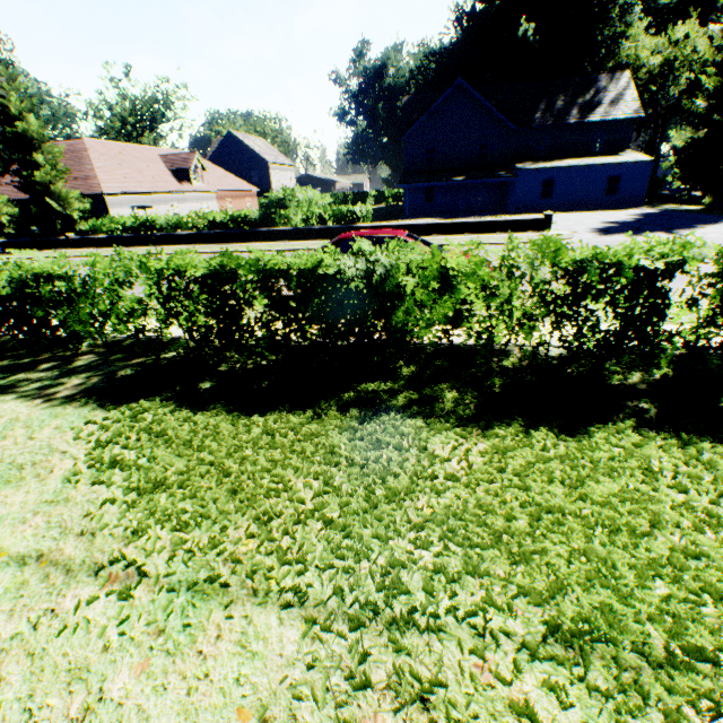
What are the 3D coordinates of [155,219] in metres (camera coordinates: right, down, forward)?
(-13.40, -9.22, 23.50)

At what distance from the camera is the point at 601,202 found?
30.5 meters

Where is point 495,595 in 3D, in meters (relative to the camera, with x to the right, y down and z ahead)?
(0.94, 1.64, 2.53)

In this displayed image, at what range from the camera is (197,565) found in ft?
9.16

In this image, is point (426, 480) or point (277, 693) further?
point (426, 480)

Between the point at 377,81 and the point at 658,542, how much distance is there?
87748mm

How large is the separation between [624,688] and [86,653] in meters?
3.26

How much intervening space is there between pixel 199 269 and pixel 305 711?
18.1 ft

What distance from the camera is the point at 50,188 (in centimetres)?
2462

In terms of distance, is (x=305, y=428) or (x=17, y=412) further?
(x=17, y=412)

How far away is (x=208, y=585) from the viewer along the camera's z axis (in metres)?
2.70

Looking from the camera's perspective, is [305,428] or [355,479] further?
[305,428]

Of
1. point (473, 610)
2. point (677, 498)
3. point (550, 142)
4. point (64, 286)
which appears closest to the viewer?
point (473, 610)

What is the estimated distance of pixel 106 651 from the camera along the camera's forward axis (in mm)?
2350

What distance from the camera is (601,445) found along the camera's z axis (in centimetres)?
377

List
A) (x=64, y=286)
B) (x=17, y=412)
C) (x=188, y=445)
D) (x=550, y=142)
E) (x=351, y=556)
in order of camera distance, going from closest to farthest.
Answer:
1. (x=351, y=556)
2. (x=188, y=445)
3. (x=17, y=412)
4. (x=64, y=286)
5. (x=550, y=142)

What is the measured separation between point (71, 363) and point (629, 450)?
28.7 ft

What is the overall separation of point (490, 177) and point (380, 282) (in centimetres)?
3187

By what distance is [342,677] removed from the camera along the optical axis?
7.06 ft

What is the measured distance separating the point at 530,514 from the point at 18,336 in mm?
8651

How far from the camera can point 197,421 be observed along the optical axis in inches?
182

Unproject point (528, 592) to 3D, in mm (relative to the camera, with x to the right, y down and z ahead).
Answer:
(1151, 1595, 2496)

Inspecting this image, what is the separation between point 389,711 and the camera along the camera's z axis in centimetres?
199
